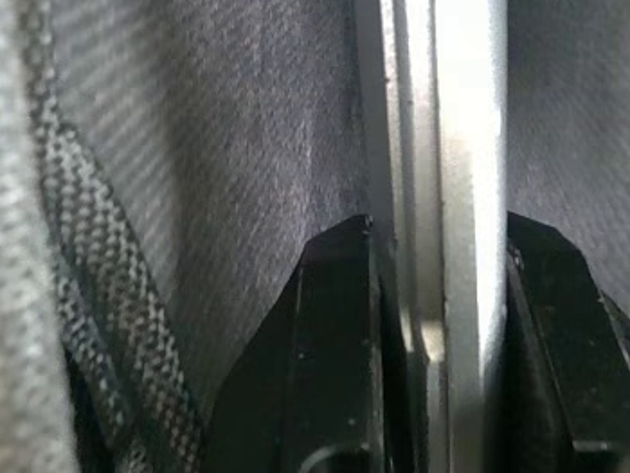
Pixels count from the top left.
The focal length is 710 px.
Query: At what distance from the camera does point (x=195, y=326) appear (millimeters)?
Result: 91
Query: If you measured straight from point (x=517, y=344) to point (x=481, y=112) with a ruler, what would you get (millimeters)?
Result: 23
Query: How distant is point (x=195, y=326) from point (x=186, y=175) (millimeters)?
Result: 19
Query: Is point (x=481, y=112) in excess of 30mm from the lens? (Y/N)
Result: Y
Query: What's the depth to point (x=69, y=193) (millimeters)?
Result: 66
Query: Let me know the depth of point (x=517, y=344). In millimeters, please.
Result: 69
